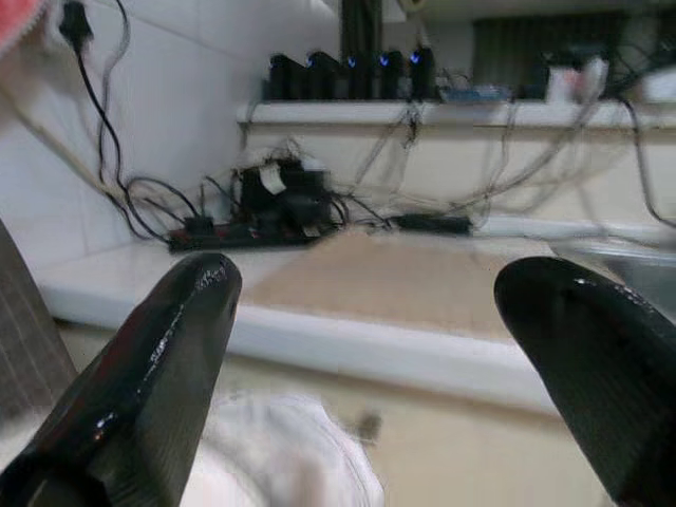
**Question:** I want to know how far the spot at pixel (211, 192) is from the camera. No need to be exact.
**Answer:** 81 cm

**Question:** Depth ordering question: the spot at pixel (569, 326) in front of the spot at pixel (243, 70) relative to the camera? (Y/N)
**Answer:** Y

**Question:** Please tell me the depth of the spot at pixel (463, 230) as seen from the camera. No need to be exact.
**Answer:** 76 cm

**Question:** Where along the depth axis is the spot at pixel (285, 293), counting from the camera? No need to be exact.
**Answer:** 45 cm

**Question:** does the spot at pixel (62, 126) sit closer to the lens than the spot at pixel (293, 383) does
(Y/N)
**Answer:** N

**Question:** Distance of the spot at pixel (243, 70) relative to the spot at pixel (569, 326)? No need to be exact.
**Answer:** 90 cm

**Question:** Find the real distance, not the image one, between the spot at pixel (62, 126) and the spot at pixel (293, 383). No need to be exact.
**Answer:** 43 cm

